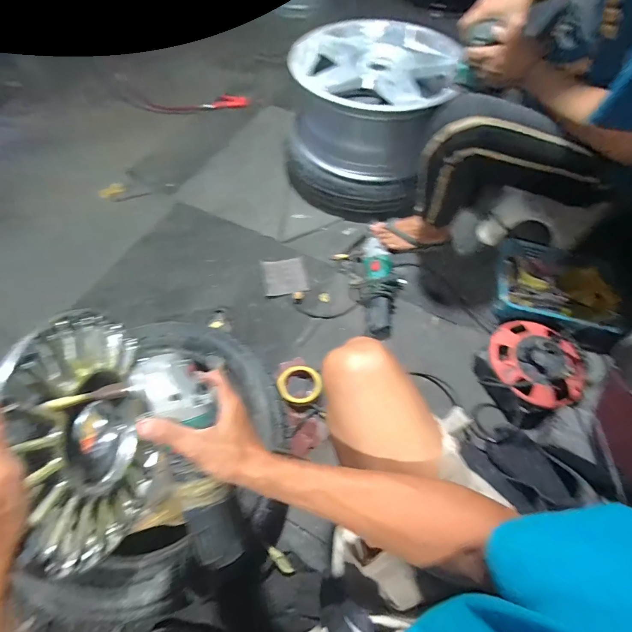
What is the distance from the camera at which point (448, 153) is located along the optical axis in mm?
622

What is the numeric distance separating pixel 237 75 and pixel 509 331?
5.903ft

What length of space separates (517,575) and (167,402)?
1.115 feet

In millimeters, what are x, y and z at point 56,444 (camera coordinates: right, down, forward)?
(-275, 136, 358)

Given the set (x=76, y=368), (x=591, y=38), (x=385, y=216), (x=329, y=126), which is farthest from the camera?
(x=385, y=216)

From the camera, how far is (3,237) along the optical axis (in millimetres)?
1241

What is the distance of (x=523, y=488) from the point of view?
676 mm

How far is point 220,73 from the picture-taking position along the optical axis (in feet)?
5.62

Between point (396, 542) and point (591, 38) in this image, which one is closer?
point (396, 542)

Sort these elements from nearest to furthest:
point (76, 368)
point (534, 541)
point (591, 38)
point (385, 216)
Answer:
point (534, 541), point (76, 368), point (591, 38), point (385, 216)

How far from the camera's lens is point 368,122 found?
84.6cm

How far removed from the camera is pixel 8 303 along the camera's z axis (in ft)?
3.92

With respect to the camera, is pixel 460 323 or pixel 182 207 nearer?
pixel 460 323

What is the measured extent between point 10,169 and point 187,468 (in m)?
1.58

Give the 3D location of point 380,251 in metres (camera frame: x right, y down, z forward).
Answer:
(0.172, -0.171, 0.894)

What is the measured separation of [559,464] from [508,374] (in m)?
0.20

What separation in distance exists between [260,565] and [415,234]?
885 mm

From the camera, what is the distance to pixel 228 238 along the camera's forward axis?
1007 mm

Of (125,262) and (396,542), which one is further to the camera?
(125,262)

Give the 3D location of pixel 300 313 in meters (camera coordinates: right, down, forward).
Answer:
(-0.043, -0.008, 0.925)

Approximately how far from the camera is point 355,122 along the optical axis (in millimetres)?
857

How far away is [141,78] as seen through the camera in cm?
137.8

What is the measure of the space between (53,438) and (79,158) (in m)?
1.53
